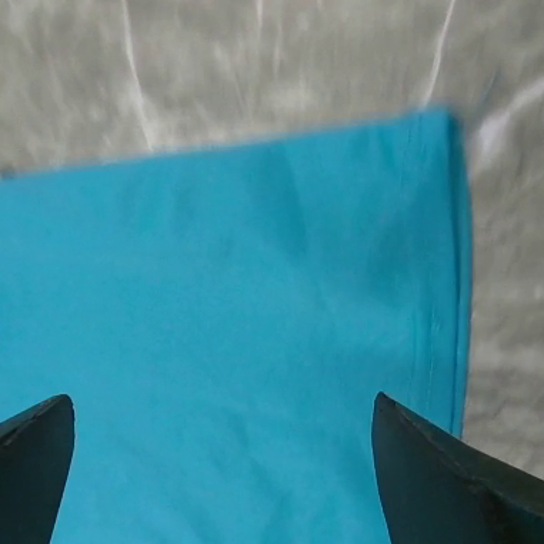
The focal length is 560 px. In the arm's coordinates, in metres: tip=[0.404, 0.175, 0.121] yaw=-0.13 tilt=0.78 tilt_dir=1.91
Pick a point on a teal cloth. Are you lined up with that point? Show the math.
Teal cloth: at (223, 303)
Going straight down, the gripper lands at: (329, 340)
Gap right in the picture ≈ -0.050 m
Gap up in the picture ≈ 0.014 m
Picture right, in the arm's axes = (cos(yaw), sin(yaw)) = (cos(-0.13), sin(-0.13)) = (0.992, -0.130)
Picture up, in the arm's axes = (-sin(yaw), cos(yaw)) = (0.130, 0.992)
Move = gap right × picture right + gap up × picture up = -0.050 × (0.992, -0.130) + 0.014 × (0.130, 0.992) = (-0.048, 0.020) m
Goal = tip + move = (0.404, 0.175) + (-0.048, 0.020) = (0.356, 0.195) m
Length of the move = √((-0.048)² + 0.020²) = 0.052 m
Lined up (within 0.02 m)? 0.052 ≥ 0.02, so no
